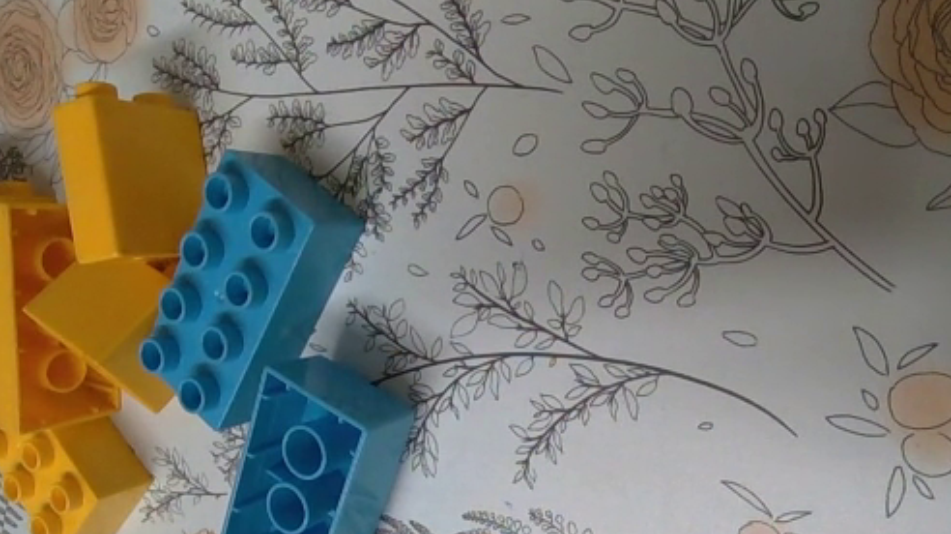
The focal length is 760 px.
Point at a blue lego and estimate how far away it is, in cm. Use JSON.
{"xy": [269, 244], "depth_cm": 17.2}
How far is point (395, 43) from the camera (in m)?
0.174
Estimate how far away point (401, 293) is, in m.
0.184
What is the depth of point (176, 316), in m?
0.188
